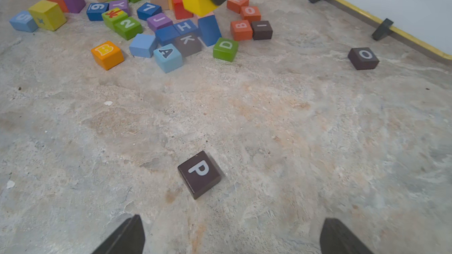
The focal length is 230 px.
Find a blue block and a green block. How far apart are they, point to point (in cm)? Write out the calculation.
Blue block: pixel (168, 56), depth ≈ 31.2 cm
Green block: pixel (226, 48), depth ≈ 33.6 cm
Gap across the image ≈ 8.1 cm
Depth gap = 33.6 - 31.2 = 2.4 cm
Distance = √(gap across the image² + depth gap²) = √(8.1² + 2.4²) = 8.4 cm
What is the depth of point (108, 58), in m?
0.310
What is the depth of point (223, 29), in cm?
39.2
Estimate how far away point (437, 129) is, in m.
0.278
